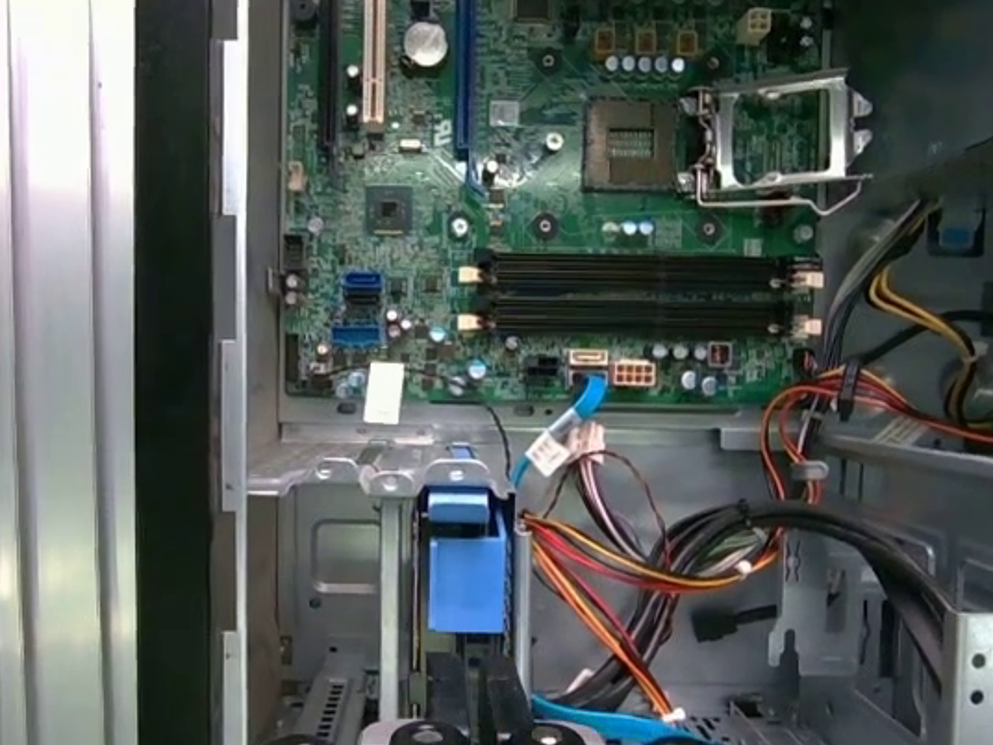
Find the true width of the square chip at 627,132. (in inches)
1.6 in.

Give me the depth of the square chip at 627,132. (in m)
0.332 m.

